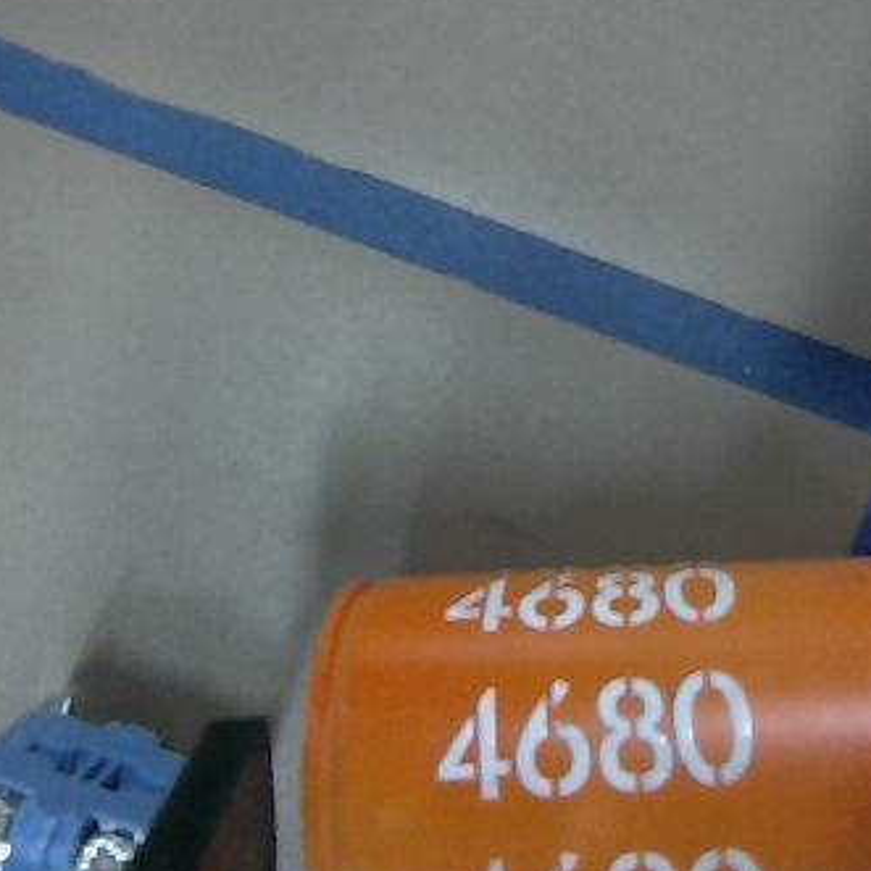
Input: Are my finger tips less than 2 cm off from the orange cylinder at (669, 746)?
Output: no
